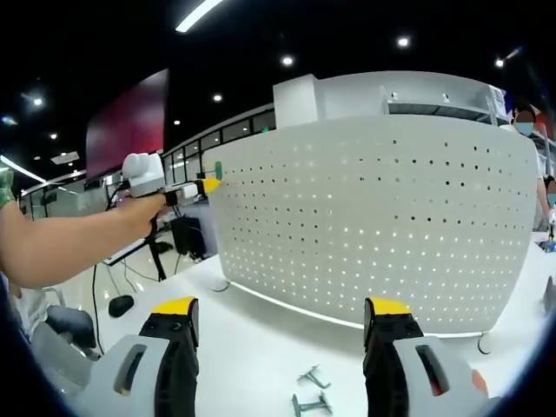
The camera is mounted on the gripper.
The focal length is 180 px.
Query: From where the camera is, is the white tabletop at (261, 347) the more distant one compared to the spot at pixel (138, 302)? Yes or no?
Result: no
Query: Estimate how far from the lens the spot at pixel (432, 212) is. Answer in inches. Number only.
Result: 7.4
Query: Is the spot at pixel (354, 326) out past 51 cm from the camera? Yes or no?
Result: no
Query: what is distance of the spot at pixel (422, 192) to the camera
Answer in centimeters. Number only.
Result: 19.1
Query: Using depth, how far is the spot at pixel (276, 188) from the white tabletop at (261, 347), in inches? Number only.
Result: 11.7
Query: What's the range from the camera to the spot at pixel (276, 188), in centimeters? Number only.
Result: 32.4
